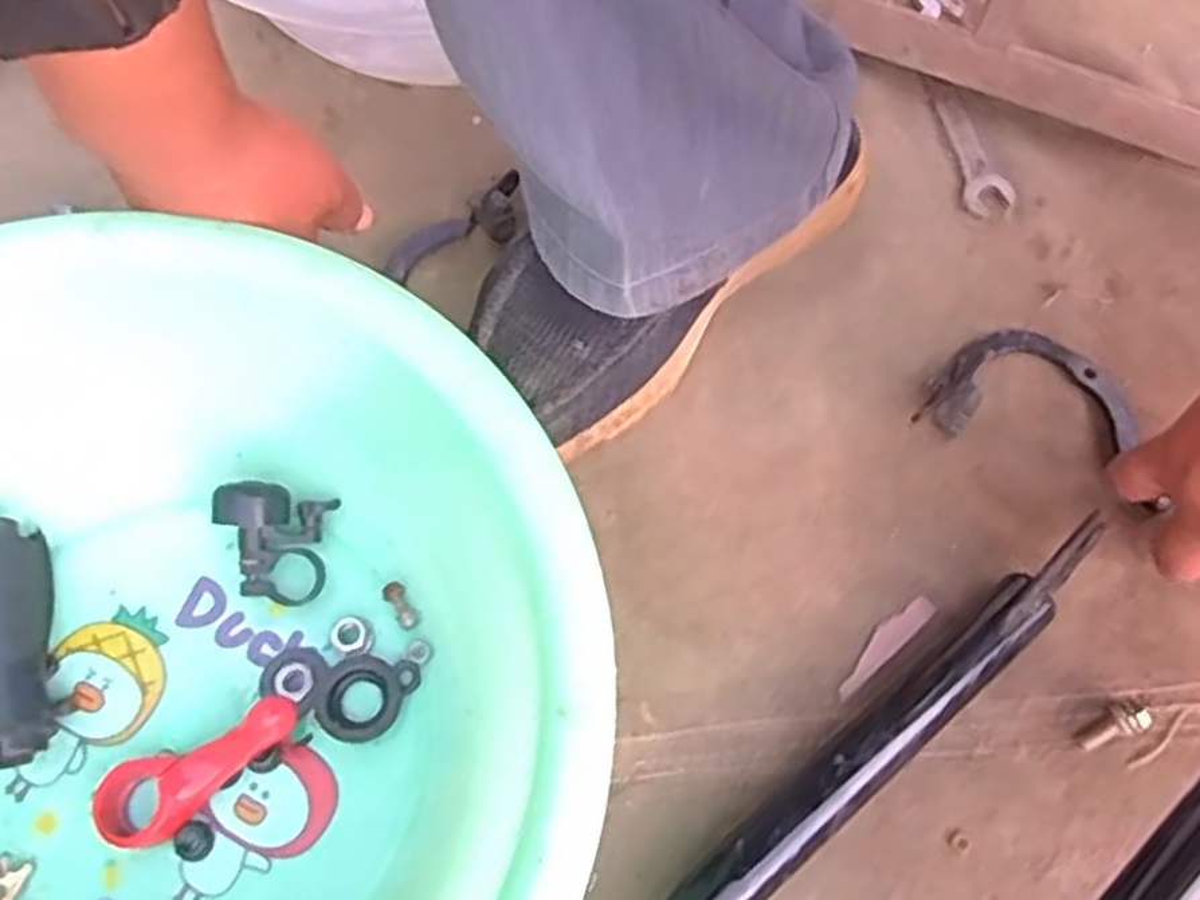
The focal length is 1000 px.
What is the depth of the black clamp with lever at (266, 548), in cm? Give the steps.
Edge pixels: (211, 505), (340, 505)
Actual size: about 5.7 cm
Size in the image = 340 - 211 = 129 px
Depth = focal length * actual size / size in the image = 1000 * 5.7 / 129 = 44.2 cm
